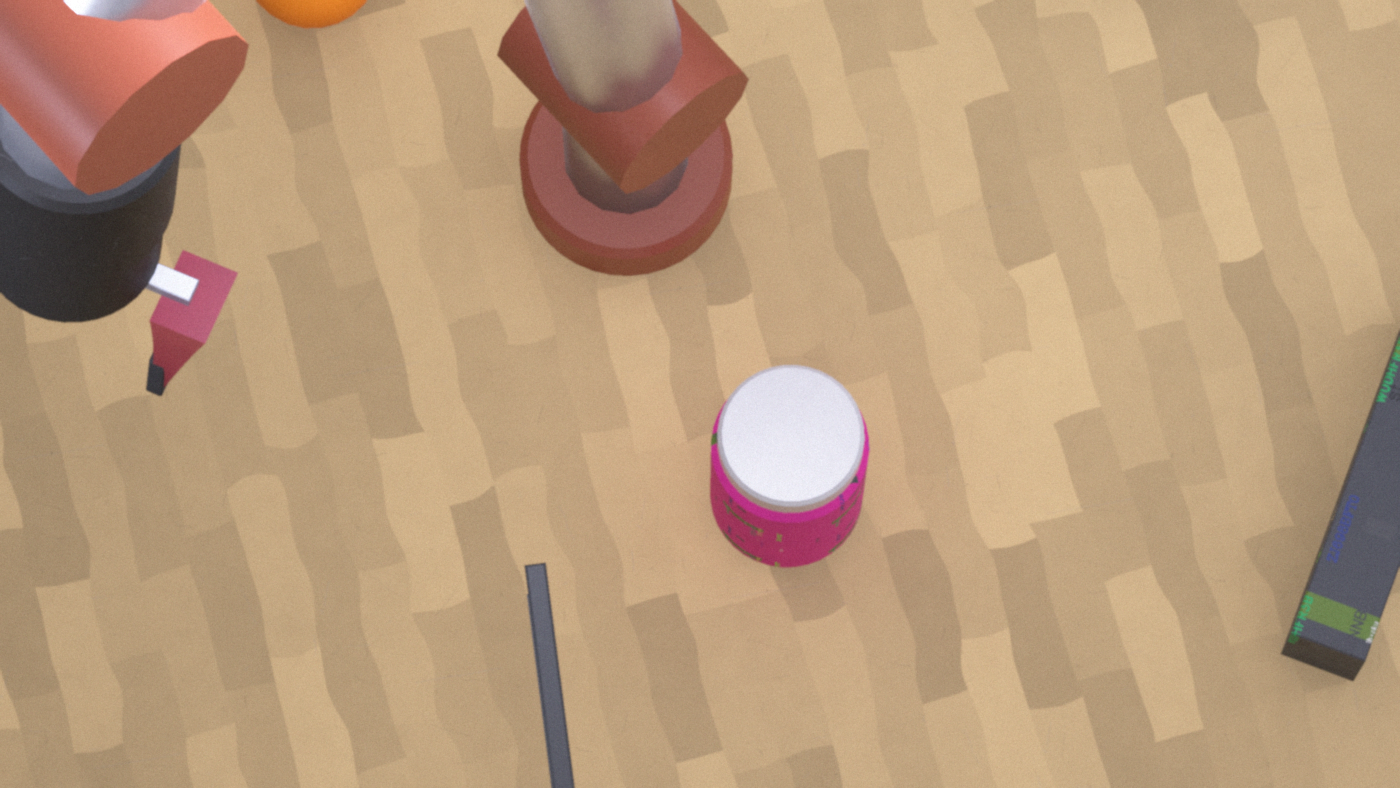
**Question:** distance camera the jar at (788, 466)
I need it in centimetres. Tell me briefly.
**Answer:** Maybe 224 cm.

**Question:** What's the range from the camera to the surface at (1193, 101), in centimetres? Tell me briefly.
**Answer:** About 240 cm from the camera.

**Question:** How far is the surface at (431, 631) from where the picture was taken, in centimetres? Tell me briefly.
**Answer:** About 233 cm from the camera.

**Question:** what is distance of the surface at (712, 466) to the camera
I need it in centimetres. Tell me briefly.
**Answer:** Roughly 227 cm from the viewpoint.

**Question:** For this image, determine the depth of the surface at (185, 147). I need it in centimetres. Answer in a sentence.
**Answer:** It's about 240 cm away.

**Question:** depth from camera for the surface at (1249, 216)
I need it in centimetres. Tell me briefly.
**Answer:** 239 cm from the camera.

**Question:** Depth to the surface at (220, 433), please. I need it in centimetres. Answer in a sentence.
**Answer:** The surface at (220, 433) sits about 236 cm away.

